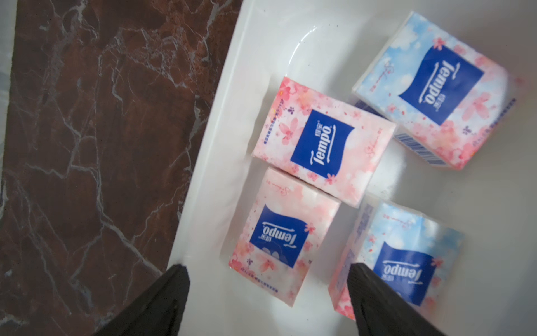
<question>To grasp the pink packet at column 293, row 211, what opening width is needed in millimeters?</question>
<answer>49 millimeters</answer>
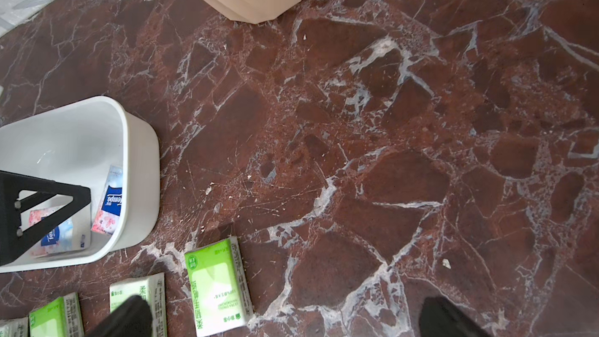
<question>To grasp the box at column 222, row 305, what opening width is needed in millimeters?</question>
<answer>53 millimeters</answer>
